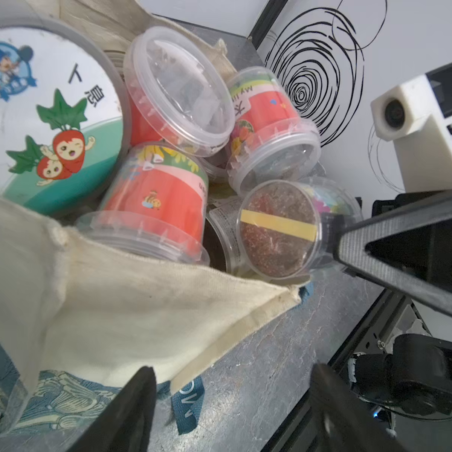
For the green-white sticker-lidded jar at (13,110), what's the left/right correction for the gripper? left 85 mm
How far in front of the tool tip does the green-white sticker-lidded jar at (13,110) sit along the gripper's axis, ignoring sideways offset? 45 mm
